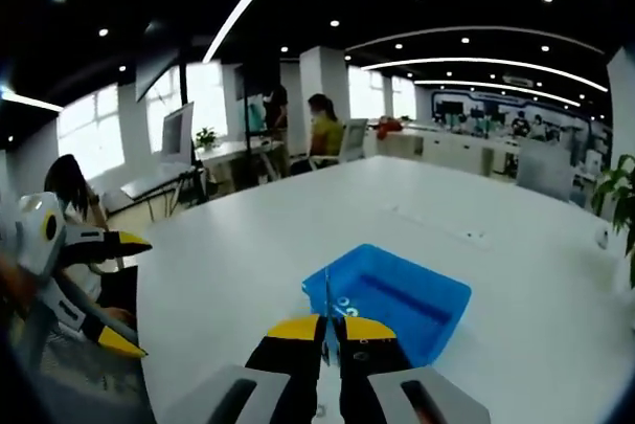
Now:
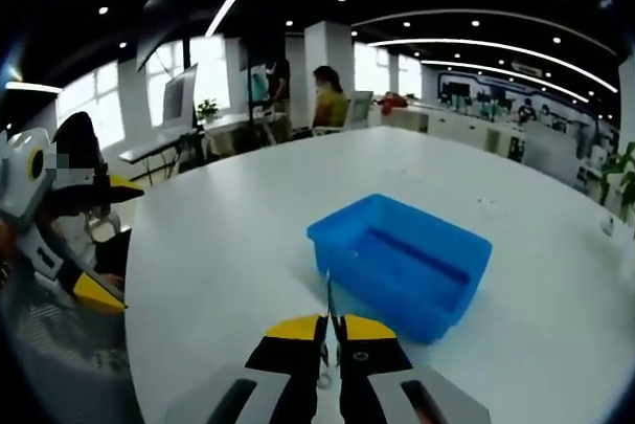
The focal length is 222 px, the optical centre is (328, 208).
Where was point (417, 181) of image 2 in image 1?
[409, 219]
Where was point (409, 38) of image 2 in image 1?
[402, 59]
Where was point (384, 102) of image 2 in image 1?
[379, 126]
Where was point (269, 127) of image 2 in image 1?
[266, 156]
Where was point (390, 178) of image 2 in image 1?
[383, 217]
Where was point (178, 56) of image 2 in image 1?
[175, 81]
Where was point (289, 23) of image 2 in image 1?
[284, 49]
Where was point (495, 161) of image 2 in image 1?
[488, 187]
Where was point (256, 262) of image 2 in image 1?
[259, 308]
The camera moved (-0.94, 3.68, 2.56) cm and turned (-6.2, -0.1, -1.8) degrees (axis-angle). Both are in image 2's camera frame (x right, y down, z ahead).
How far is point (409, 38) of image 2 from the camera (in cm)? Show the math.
Match in image 1: (402, 59)
Lens distortion: too large to triangulate
Depth ≈ 375.6 cm
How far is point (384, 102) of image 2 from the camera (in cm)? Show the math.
Match in image 1: (379, 126)
Lens distortion: too large to triangulate
Depth ≈ 287.4 cm
